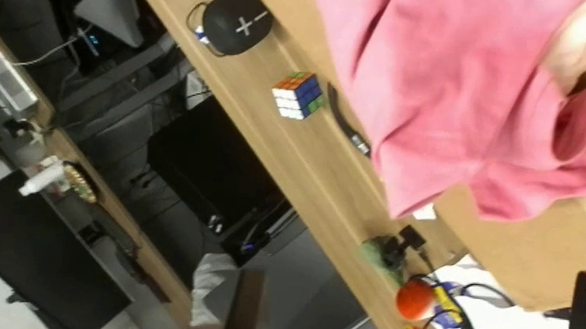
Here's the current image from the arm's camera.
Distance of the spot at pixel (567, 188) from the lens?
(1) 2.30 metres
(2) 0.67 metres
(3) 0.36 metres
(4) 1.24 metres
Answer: (3)
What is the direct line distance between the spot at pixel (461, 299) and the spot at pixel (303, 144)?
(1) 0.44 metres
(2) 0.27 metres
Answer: (1)
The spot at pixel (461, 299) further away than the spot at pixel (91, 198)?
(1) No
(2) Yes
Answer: (1)
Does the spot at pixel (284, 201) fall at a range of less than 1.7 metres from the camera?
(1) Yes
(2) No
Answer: (2)
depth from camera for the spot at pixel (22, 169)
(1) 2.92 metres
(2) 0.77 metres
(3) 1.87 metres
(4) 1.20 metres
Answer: (1)
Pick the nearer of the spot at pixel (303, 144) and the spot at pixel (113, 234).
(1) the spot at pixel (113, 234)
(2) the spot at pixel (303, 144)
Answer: (2)
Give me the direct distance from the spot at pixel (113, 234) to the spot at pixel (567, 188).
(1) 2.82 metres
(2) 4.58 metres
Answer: (1)
